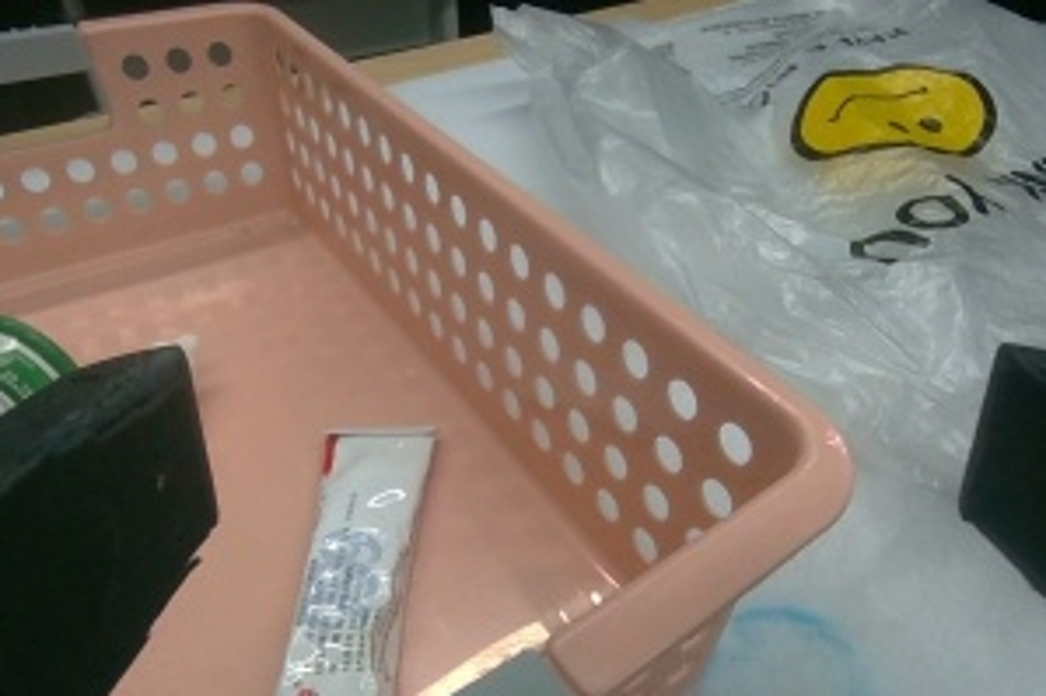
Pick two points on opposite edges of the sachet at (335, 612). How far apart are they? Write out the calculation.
True size: about 2.5 cm
Edges: (297, 607), (401, 623)
Size in the image = sqrt((401 - 297)^2 + (623 - 607)^2) = 105 px
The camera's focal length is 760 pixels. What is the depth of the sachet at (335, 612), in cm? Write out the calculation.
Distance = focal length * true size / size in the image = 760 * 2.5 / 105 = 18.1 cm
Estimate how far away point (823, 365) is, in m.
0.272
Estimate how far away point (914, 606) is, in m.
0.201
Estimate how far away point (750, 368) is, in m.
0.142
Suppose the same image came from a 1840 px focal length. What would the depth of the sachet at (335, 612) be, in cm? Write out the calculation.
Distance = focal length * true size / size in the image = 1840 * 2.5 / 105 = 43.8 cm
